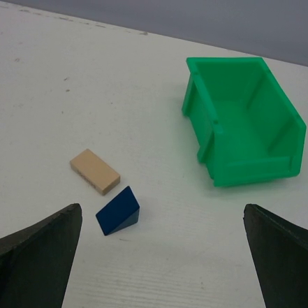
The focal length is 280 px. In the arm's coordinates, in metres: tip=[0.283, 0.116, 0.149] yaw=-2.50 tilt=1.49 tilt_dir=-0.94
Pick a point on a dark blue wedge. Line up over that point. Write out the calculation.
Dark blue wedge: at (118, 212)
Spot straight below the gripper: (144, 279)
Offset right in the picture ≈ -0.032 m
Offset up in the picture ≈ 0.063 m
Picture right, in the arm's axes = (cos(yaw), sin(yaw)) = (cos(-2.50), sin(-2.50)) = (-0.801, -0.598)
Picture up, in the arm's axes = (-sin(yaw), cos(yaw)) = (0.598, -0.801)
Move = offset right × picture right + offset up × picture up = -0.032 × (-0.801, -0.598) + 0.063 × (0.598, -0.801) = (0.063, -0.031) m
Target = tip + move = (0.283, 0.116) + (0.063, -0.031) = (0.346, 0.085) m
Length of the move = √(0.063² + (-0.031)²) = 0.070 m
Lined up before moving (within 0.02 m)? 0.070 ≥ 0.02, so no
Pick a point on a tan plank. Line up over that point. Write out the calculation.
Tan plank: at (95, 171)
Spot straight below the gripper: (144, 279)
Offset right in the picture ≈ -0.066 m
Offset up in the picture ≈ 0.118 m
Picture right, in the arm's axes = (cos(yaw), sin(yaw)) = (cos(-2.50), sin(-2.50)) = (-0.801, -0.598)
Picture up, in the arm's axes = (-sin(yaw), cos(yaw)) = (0.598, -0.801)
Move = offset right × picture right + offset up × picture up = -0.066 × (-0.801, -0.598) + 0.118 × (0.598, -0.801) = (0.123, -0.055) m
Target = tip + move = (0.283, 0.116) + (0.123, -0.055) = (0.406, 0.061) m
Length of the move = √(0.123² + (-0.055)²) = 0.135 m
Lined up before moving (within 0.02 m)? 0.135 ≥ 0.02, so no
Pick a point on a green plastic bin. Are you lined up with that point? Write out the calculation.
Green plastic bin: at (246, 133)
Spot straight below the gripper: (144, 279)
Offset right in the picture ≈ 0.145 m
Offset up in the picture ≈ 0.220 m
Picture right, in the arm's axes = (cos(yaw), sin(yaw)) = (cos(-2.50), sin(-2.50)) = (-0.801, -0.598)
Picture up, in the arm's axes = (-sin(yaw), cos(yaw)) = (0.598, -0.801)
Move = offset right × picture right + offset up × picture up = 0.145 × (-0.801, -0.598) + 0.220 × (0.598, -0.801) = (0.015, -0.263) m
Target = tip + move = (0.283, 0.116) + (0.015, -0.263) = (0.298, -0.147) m
Length of the move = √(0.015² + (-0.263)²) = 0.263 m
Lined up (within 0.02 m)? 0.263 ≥ 0.02, so no
